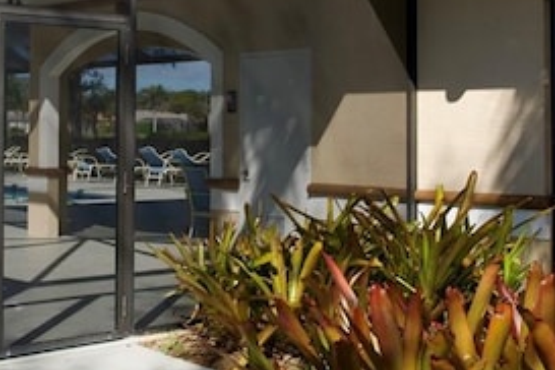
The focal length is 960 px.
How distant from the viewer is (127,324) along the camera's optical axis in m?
6.82

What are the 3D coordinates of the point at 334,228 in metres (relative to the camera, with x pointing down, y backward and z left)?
(0.30, -6.79, -0.40)

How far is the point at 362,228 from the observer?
678cm

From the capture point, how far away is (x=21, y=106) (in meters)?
6.22

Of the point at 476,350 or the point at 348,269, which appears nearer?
the point at 476,350

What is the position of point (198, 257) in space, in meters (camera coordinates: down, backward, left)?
(0.51, -6.98, 0.56)

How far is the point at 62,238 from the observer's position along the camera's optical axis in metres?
6.76

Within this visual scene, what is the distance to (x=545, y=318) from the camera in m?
2.86

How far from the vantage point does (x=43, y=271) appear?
274 inches

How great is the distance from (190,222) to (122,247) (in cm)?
158

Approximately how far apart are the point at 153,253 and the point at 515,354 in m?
4.83

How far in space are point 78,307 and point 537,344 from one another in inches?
199

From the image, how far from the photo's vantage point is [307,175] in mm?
9046

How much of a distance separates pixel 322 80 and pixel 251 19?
2.83 ft

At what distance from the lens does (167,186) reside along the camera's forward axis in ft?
26.3

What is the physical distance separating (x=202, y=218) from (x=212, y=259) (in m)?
1.78

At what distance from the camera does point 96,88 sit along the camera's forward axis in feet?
22.1

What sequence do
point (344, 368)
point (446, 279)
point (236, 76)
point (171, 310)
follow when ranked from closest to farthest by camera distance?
point (344, 368) < point (446, 279) < point (171, 310) < point (236, 76)

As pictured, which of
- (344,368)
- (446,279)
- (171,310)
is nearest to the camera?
(344,368)

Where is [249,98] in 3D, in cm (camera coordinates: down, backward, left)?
(-82, -910, 27)

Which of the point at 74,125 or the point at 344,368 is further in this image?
the point at 74,125

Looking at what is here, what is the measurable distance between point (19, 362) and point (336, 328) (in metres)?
3.59
